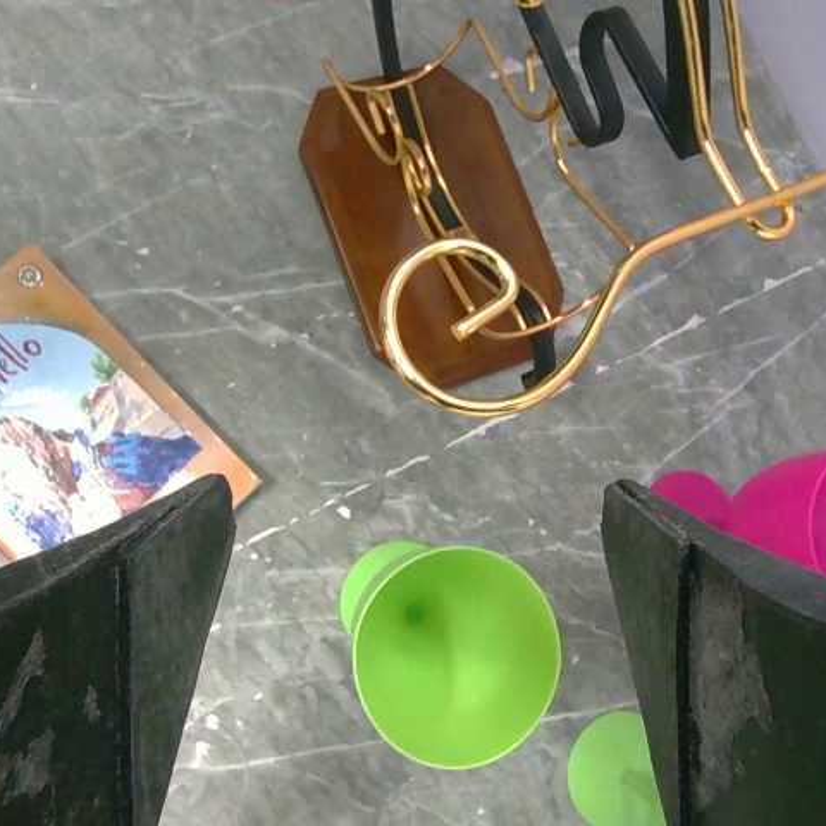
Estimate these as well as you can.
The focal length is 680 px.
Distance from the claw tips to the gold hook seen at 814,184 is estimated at 14.5 cm.
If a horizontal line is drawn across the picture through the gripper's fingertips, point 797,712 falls below it.
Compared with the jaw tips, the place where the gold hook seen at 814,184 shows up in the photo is higher.
